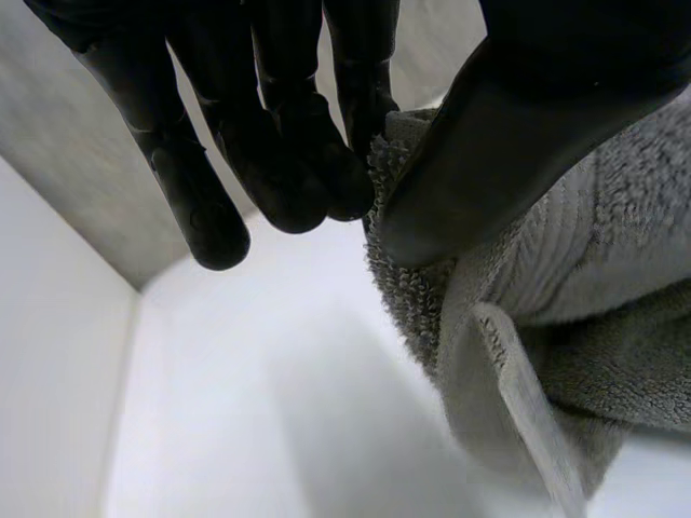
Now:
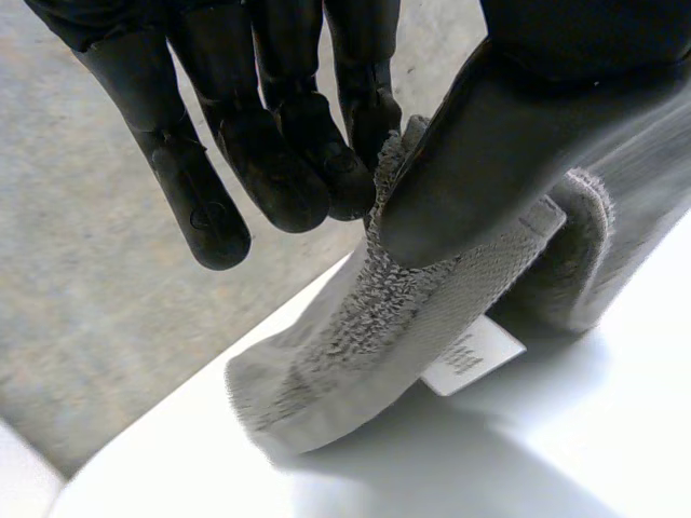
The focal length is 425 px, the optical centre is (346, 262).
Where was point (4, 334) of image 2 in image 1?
[88, 185]
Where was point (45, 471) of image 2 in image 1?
[124, 284]
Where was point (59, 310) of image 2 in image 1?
[127, 172]
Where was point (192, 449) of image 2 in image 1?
[238, 288]
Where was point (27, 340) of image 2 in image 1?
[104, 192]
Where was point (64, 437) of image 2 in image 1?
[132, 263]
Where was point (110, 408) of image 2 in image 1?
[164, 247]
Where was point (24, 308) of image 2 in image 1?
[101, 167]
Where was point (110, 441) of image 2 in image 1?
[165, 270]
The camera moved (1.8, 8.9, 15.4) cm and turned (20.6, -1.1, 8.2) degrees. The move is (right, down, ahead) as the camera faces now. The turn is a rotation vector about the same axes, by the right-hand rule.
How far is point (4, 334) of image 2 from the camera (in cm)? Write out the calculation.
Match in image 1: (88, 185)
Lens distortion: small
With the camera's turn undone = (88, 185) rotated by (-20.6, 1.1, -8.2) degrees = (98, 377)
Shift in x = 98 - 4 = 94 px
Pixels from centre = 98 - 346 = -248 px
Depth = (focal length × move right - pixels from centre × move ahead) / shift = (425 × 1.8 - (-248) × 15.4) / 94 = (765 - (-3819.2)) / 94 = 4584.2 / 94 = 48.8 cm
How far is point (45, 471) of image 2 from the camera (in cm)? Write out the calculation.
Match in image 1: (124, 284)
Lens distortion: small
With the camera's turn undone = (124, 284) rotated by (-20.6, 1.1, -8.2) degrees = (129, 481)
Shift in x = 129 - 45 = 84 px
Pixels from centre = 129 - 346 = -217 px
Depth = (focal length × move right - pixels from centre × move ahead) / shift = (425 × 1.8 - (-217) × 15.4) / 84 = (765 - (-3341.8)) / 84 = 4106.8 / 84 = 48.9 cm
